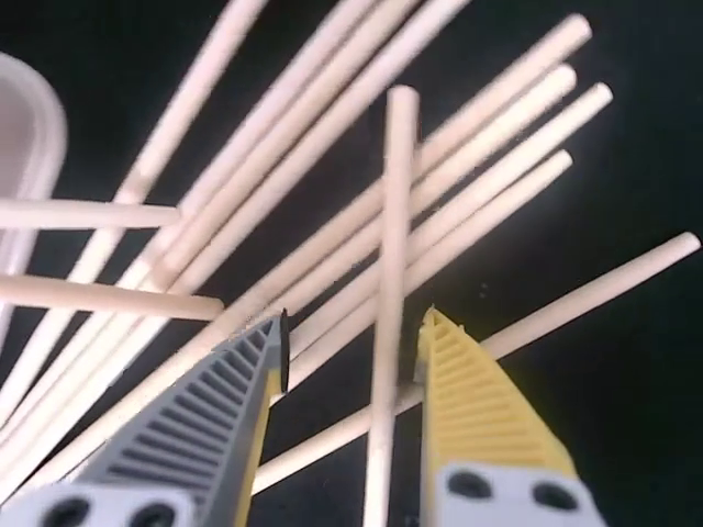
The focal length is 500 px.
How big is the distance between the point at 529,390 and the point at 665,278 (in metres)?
0.044

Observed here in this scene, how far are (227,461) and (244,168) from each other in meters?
0.082

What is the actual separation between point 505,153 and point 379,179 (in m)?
0.033

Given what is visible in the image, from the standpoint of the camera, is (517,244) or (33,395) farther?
(33,395)

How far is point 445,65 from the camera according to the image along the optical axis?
0.128 m

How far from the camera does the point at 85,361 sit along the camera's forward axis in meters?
0.155

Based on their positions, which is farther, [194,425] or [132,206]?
[132,206]

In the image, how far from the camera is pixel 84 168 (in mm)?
148

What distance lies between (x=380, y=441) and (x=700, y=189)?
0.105 meters

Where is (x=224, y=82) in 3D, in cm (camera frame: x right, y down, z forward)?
(-3.1, -4.8, 13.7)

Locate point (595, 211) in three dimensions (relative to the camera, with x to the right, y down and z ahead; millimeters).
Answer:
(65, -12, 127)

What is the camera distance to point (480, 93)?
0.421 ft

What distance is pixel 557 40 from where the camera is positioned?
12.3 cm

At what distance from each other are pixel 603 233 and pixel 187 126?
115 millimetres

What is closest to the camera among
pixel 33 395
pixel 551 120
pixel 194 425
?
pixel 194 425

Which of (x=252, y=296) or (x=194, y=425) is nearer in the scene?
(x=194, y=425)

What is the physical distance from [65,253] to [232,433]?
9.6 centimetres

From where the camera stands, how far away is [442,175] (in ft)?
0.435

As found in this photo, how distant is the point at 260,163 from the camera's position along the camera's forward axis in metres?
0.140

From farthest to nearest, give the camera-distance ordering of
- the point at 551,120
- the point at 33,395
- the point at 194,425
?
1. the point at 33,395
2. the point at 551,120
3. the point at 194,425

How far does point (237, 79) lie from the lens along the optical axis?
0.137 m

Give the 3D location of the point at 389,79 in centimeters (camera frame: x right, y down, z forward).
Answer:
(1.3, -4.6, 13.1)

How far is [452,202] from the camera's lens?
5.23 inches
